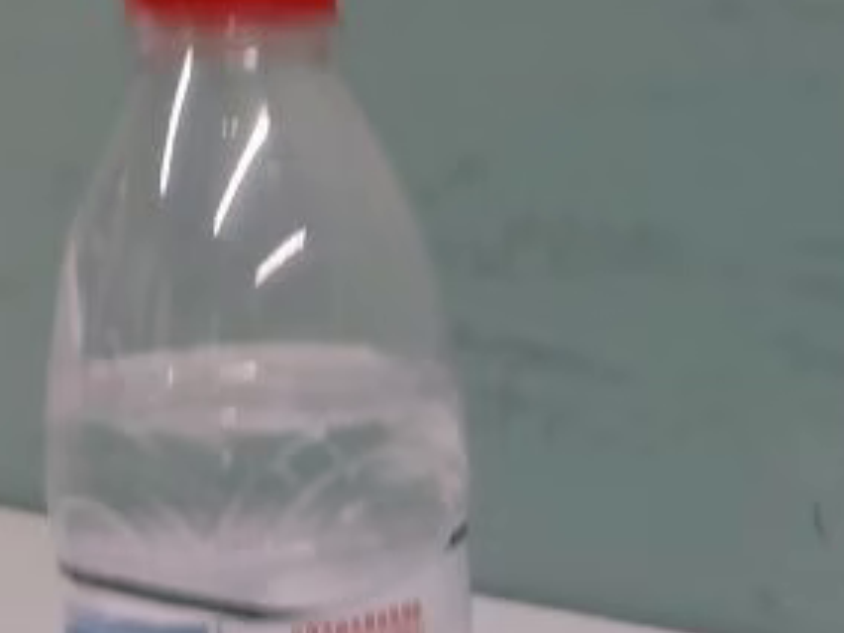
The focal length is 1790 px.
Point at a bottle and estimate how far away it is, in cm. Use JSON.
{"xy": [254, 420], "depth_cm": 26.1}
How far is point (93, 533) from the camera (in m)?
0.266
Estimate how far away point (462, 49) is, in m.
0.643
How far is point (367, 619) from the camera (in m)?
0.270
